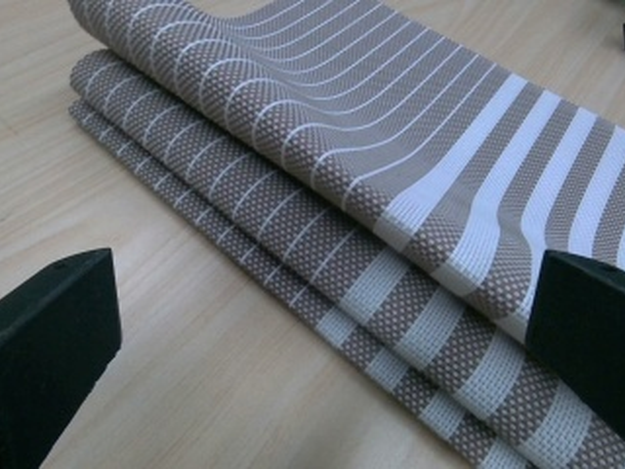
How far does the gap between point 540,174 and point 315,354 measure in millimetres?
162

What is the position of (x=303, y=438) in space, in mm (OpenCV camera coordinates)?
(-3, 69, 144)

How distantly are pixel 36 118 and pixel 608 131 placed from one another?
32.3 cm

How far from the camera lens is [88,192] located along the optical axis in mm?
179

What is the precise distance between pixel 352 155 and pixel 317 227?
0.029m

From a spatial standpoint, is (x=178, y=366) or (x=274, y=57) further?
(x=274, y=57)

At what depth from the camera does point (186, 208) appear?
17.5cm

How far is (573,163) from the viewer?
0.808 feet

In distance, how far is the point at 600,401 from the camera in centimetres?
7.7

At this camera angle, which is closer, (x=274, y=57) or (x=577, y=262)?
(x=577, y=262)

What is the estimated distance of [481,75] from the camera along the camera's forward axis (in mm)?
281

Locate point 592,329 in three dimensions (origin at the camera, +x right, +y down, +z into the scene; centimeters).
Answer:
(4.9, 1.7, 7.7)

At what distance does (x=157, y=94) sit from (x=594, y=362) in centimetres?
17.2

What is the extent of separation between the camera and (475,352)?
138mm

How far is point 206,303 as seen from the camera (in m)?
0.163

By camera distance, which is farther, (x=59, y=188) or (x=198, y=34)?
(x=59, y=188)

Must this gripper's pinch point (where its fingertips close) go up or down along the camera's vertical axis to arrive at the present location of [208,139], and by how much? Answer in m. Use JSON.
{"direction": "up", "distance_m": 0.045}

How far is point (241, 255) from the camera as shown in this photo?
0.550 feet

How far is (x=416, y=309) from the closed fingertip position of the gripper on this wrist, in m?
0.048

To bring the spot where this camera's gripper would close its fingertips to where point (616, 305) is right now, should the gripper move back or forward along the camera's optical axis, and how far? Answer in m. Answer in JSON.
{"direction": "back", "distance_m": 0.041}

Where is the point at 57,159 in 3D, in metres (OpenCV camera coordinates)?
(-0.117, -0.034, 0.186)

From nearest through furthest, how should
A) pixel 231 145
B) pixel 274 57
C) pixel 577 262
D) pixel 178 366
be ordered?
pixel 577 262 → pixel 178 366 → pixel 231 145 → pixel 274 57

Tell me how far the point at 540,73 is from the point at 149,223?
10.86 inches

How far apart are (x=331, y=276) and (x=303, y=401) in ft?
0.150

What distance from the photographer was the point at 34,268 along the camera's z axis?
0.513ft

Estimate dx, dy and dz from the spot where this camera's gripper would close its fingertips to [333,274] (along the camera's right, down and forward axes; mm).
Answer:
(5, 6, 34)

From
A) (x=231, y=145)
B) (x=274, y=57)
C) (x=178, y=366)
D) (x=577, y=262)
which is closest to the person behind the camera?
(x=577, y=262)
